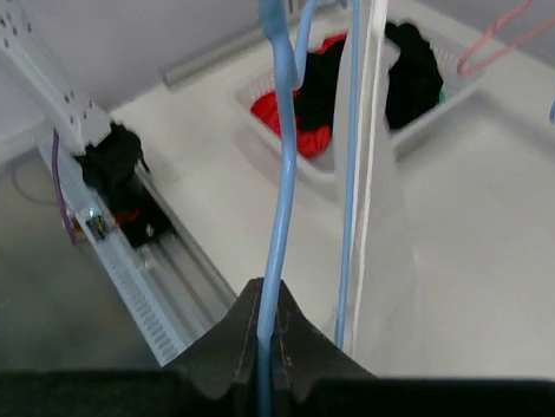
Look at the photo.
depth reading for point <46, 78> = 0.55 metres
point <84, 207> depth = 0.74 metres
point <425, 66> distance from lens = 0.67 metres
